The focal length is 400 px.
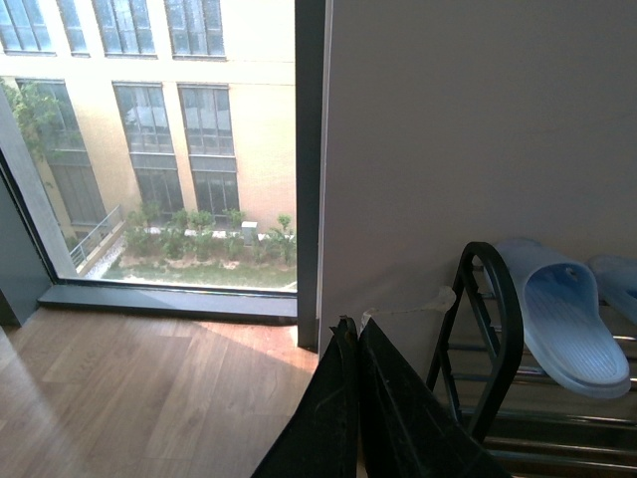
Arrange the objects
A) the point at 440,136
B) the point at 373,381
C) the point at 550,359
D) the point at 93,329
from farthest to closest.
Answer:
the point at 93,329, the point at 440,136, the point at 550,359, the point at 373,381

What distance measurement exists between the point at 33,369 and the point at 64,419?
0.641ft

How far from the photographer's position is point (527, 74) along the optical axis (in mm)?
419

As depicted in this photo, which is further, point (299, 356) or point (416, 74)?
point (299, 356)

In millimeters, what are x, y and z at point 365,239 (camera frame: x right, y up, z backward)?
(65, 7, -545)

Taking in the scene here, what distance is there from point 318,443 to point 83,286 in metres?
1.326

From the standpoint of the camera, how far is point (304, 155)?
0.669 metres

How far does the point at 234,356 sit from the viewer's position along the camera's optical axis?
3.276ft

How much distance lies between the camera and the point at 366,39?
407 mm

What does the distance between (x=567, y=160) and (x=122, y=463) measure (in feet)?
2.984

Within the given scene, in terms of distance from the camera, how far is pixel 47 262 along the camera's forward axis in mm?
1121

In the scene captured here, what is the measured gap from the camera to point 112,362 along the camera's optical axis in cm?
97.5

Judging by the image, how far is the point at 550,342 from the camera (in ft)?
1.247

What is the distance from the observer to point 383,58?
41.7cm

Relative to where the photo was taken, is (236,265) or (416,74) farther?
(236,265)

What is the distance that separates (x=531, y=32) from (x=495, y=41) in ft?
0.117

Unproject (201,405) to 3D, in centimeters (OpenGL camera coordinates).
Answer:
(-25.8, -35.7, -87.5)

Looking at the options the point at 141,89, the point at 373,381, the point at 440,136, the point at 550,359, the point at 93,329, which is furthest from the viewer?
the point at 93,329

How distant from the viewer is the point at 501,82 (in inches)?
16.71

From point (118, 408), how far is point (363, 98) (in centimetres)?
83.4

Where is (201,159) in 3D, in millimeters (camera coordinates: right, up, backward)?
(-265, 192, -899)

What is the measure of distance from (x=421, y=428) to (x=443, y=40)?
43.2 cm
